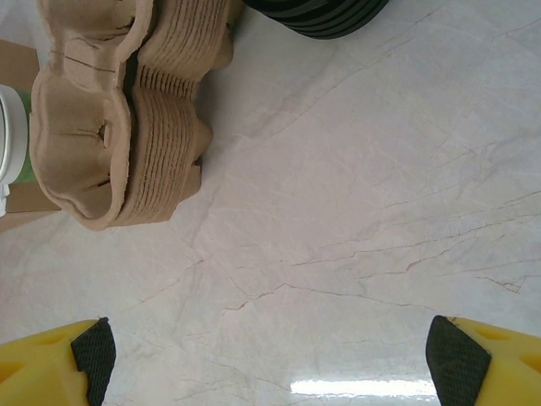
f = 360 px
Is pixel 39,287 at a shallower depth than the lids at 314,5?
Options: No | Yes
No
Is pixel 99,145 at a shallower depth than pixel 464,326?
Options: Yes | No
No
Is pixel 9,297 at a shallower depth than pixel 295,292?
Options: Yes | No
No
